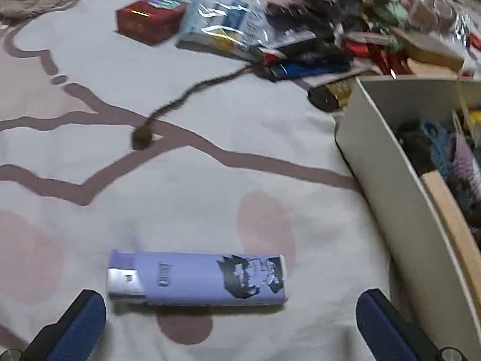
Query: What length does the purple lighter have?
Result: 7.4 cm
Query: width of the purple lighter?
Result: 2.2 cm
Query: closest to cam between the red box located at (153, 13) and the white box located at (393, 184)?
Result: The white box
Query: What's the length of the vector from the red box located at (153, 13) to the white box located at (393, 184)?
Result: 23.2 cm
